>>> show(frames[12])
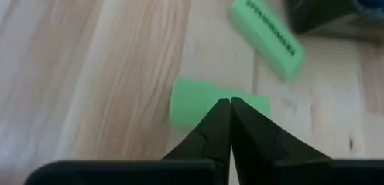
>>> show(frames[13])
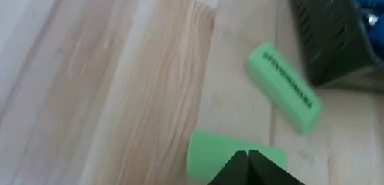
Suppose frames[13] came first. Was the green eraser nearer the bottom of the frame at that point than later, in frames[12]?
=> yes
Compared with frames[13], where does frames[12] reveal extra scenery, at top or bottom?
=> bottom
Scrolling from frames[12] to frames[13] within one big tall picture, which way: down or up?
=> up
